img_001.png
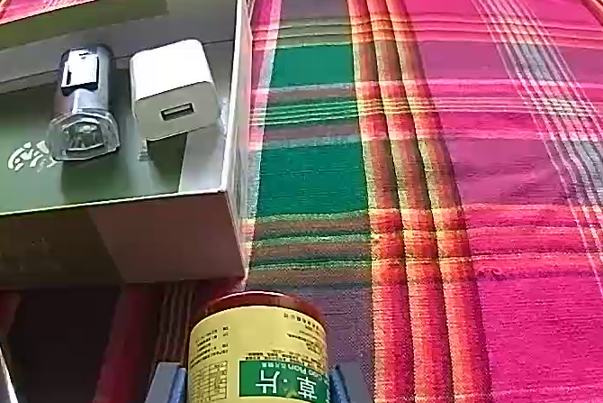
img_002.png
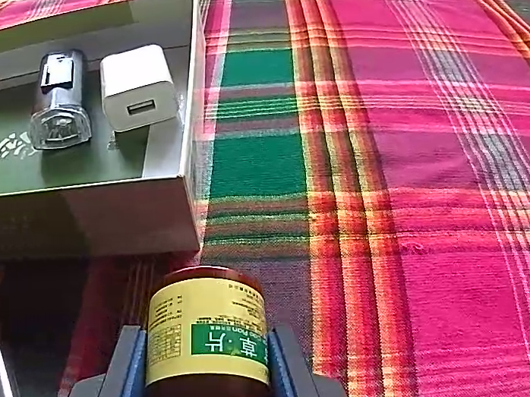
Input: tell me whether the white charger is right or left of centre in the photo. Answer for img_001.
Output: Left.
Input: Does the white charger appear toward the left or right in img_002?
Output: Left.
